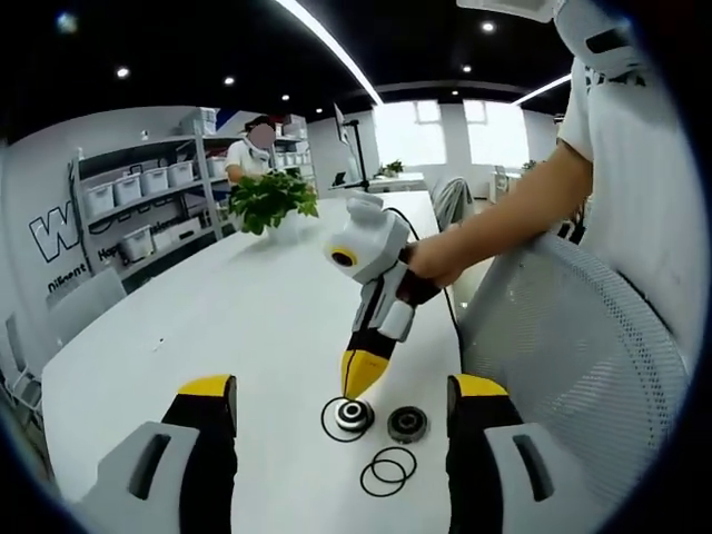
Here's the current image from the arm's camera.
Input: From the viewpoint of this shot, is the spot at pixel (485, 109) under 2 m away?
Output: No.
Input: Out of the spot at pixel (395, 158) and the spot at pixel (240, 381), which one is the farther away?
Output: spot at pixel (395, 158)
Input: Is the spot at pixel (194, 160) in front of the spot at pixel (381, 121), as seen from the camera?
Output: Yes.
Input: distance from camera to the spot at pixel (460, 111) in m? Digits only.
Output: 4.16
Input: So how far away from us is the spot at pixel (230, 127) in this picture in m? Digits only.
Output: 2.92
